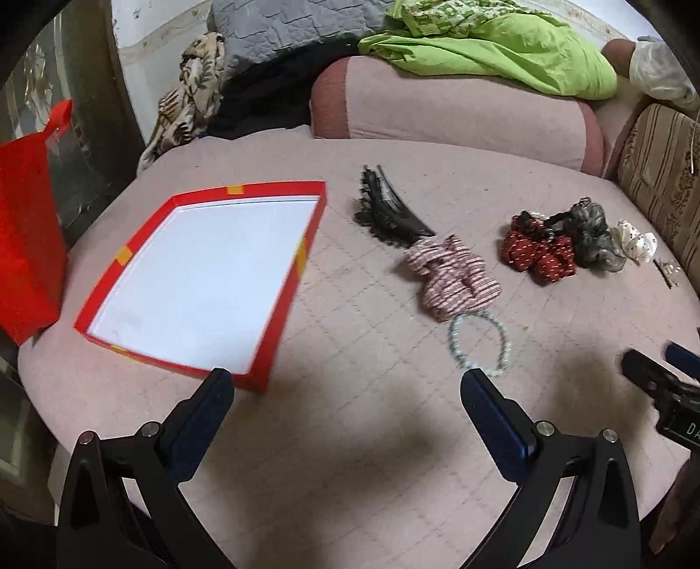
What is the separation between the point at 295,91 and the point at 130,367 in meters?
0.682

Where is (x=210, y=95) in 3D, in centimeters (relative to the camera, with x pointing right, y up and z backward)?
(-40.5, 57.8, -55.4)

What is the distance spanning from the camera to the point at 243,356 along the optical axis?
0.191m

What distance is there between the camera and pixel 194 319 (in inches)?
8.52

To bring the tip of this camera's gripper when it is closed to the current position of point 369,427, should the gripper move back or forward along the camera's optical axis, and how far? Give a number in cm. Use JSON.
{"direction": "forward", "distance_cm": 2.7}

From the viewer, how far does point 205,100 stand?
1.825 ft

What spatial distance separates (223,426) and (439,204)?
0.339 metres

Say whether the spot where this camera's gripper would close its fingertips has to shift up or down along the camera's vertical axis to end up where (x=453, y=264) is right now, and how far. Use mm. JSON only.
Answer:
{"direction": "up", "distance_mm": 58}

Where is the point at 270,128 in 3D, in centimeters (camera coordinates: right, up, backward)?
(-20.0, 42.3, -58.0)

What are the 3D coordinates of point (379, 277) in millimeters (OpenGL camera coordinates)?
(29, 14, -247)

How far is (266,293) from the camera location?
0.235 m

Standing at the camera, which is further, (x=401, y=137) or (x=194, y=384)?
(x=401, y=137)

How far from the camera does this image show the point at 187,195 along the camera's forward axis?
35.0cm

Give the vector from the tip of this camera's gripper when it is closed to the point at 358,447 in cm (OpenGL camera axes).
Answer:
(0.7, -6.2, -1.8)

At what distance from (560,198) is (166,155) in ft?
3.305

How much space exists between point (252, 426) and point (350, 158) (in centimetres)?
43.7

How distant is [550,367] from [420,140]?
54.7 cm

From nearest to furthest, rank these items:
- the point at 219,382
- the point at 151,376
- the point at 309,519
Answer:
the point at 219,382, the point at 309,519, the point at 151,376

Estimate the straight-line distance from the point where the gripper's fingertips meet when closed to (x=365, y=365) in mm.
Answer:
62

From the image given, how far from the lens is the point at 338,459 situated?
144 mm

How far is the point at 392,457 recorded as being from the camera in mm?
143

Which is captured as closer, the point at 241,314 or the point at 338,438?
the point at 338,438

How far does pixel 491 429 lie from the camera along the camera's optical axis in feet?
0.244

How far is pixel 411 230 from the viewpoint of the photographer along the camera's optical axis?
256mm

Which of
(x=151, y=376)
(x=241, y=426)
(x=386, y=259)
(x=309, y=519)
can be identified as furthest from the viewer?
(x=386, y=259)

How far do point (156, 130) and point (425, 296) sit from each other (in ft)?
3.042

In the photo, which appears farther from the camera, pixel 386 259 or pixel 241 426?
pixel 386 259
